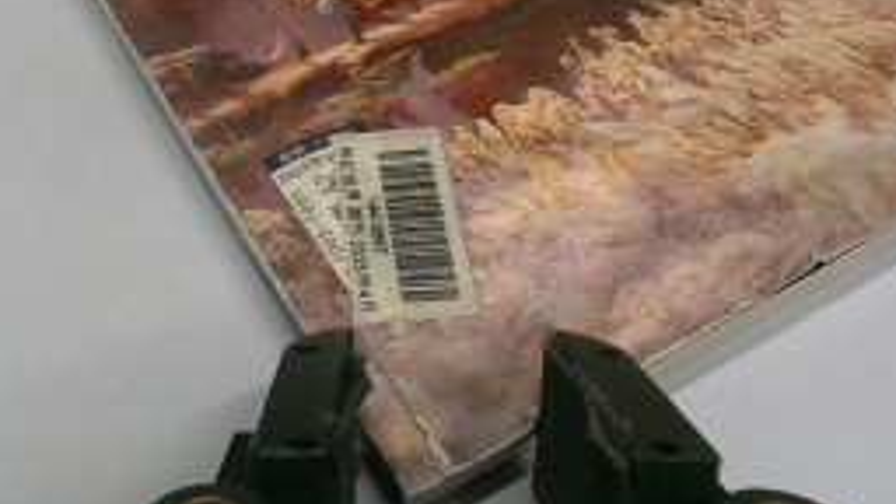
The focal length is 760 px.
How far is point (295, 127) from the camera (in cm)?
13.9
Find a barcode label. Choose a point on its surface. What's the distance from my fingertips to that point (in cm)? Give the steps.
Where the fingertips would meet: pixel (439, 401), depth ≈ 11.4 cm
Barcode label: pixel (393, 229), depth ≈ 12.7 cm
Ahead = object depth - fingertip depth = 12.7 - 11.4 = 1.3 cm
Right of the fingertips ≈ -0.6 cm
Down from the fingertips ≈ -2.8 cm
Straight-line distance = √(ahead² + right² + down²) = √(1.3² + (-0.6)² + (-2.8)²) = 3.1 cm
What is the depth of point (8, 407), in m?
0.115
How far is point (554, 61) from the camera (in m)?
0.148
